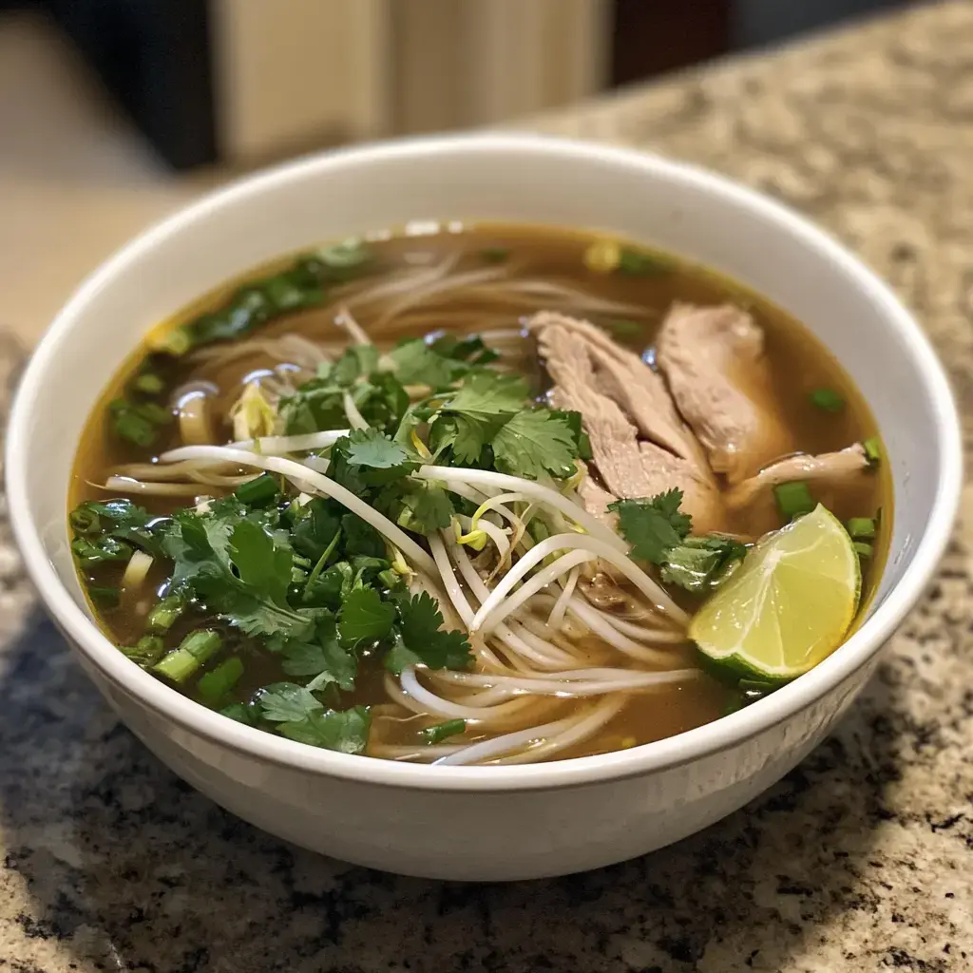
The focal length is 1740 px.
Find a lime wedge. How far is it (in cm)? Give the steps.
Location: (784, 601)
Endpoints: (720, 665), (848, 537)
Size in pixels = sqrt((848 - 720)^2 + (665 - 537)^2) = 181 px
Actual size ≈ 3.8 cm
Distance = focal length * actual size / size in pixels = 1740 * 3.8 / 181 = 36.5 cm
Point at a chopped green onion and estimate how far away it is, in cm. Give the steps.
Location: (190, 655)
Endpoints: (160, 675), (218, 634)
Size in pixels = sqrt((218 - 160)^2 + (675 - 634)^2) = 71 px
Actual size ≈ 1.5 cm
Distance = focal length * actual size / size in pixels = 1740 * 1.5 / 71 = 36.8 cm
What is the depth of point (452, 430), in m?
0.380
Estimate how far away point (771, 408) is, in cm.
42.9
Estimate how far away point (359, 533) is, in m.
0.365
